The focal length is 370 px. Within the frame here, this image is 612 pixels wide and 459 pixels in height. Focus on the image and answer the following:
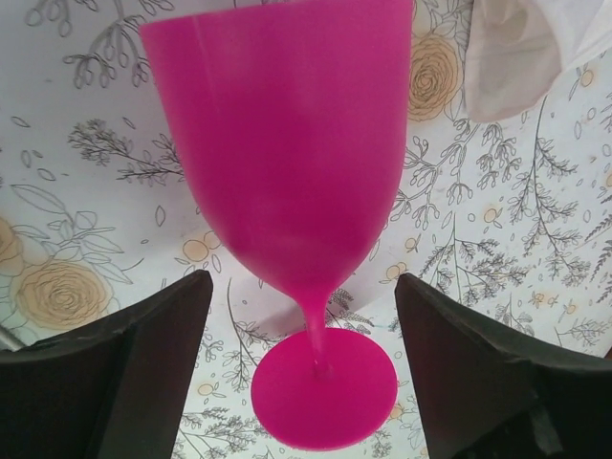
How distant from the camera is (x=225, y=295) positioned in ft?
0.648

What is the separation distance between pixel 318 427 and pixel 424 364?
0.242 feet

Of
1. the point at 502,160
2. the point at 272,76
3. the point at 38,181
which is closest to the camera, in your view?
the point at 272,76

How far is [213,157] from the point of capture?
100 mm

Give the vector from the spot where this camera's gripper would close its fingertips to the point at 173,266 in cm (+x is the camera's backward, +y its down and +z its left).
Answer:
(-3.3, -0.3, 6.2)

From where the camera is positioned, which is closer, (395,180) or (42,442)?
(42,442)

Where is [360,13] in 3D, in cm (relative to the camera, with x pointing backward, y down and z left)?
(-8.3, -5.0, -1.2)

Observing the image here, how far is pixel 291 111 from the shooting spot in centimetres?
8.9

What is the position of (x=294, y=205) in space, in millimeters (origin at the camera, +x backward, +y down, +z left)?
(-103, -8, 4)

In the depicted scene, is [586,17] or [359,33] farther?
[586,17]

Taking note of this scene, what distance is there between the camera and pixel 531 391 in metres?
0.061

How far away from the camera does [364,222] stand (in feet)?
0.380

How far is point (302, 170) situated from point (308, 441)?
0.406 feet

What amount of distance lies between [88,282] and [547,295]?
29.9cm

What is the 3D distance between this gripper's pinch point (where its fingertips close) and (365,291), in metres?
0.084

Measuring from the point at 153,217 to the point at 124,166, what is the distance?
1.00 inches

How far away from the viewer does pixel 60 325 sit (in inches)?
7.05

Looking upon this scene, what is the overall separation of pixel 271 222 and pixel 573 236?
244 millimetres

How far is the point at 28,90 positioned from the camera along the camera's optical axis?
138 mm

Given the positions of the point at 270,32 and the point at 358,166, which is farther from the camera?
the point at 358,166

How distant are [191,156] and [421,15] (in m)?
0.129

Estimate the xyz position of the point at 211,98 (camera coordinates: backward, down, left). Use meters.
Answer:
(-0.089, -0.033, 0.023)

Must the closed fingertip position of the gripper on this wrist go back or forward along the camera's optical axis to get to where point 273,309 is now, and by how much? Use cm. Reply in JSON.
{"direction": "forward", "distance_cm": 6.1}

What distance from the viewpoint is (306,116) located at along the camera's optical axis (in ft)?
0.295

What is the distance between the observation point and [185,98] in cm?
9.3

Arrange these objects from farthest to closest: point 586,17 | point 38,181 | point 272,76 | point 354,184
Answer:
point 38,181 → point 586,17 → point 354,184 → point 272,76

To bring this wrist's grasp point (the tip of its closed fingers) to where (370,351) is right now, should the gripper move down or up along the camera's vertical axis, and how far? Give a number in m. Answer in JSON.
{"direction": "down", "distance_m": 0.043}
